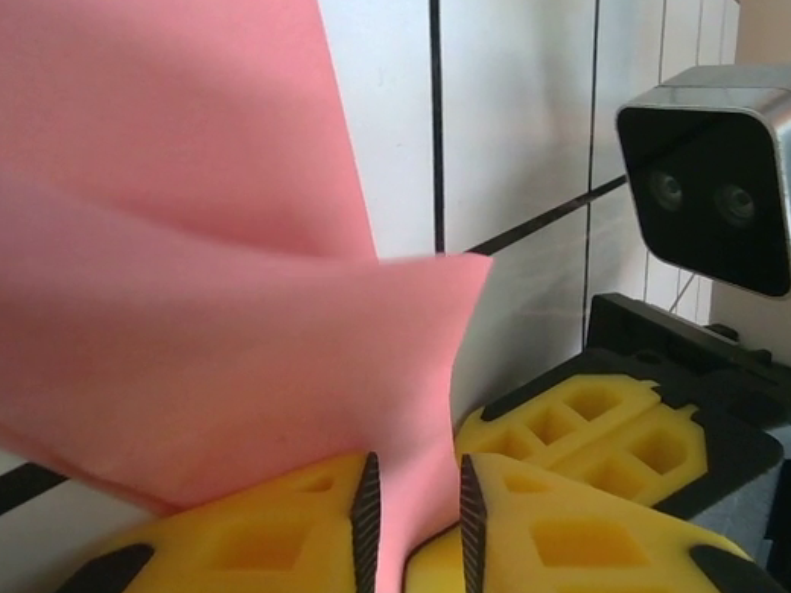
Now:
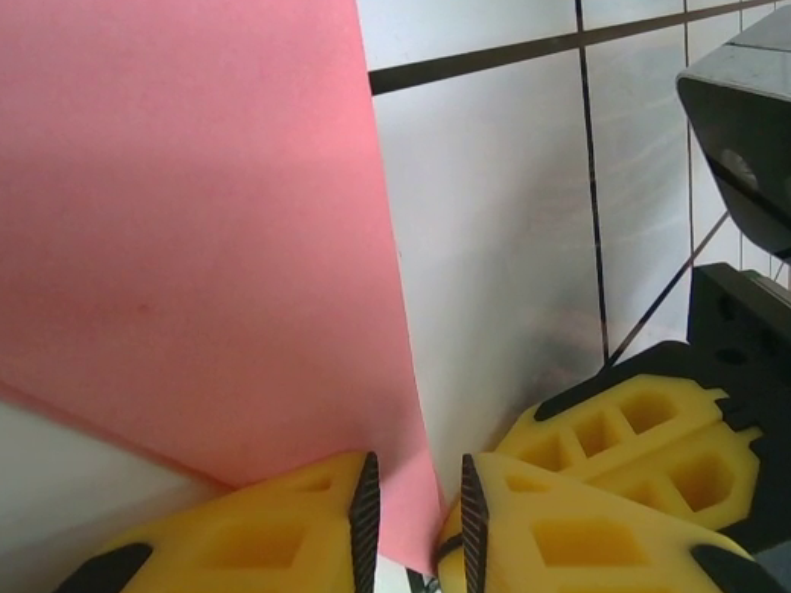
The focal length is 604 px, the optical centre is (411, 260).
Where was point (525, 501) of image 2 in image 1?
on the gripper
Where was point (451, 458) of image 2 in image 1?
hidden
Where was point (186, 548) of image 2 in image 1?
on the gripper
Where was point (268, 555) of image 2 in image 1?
on the gripper
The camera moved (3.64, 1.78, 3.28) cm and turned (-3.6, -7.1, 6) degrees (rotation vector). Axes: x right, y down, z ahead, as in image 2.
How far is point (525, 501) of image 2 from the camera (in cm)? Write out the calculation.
Same point in image 1: it moves with the camera, so can't triangulate
Depth ≈ 7.4 cm
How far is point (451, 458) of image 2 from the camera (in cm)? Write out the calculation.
Same point in image 1: hidden, so can't triangulate
Depth ≈ 12.6 cm
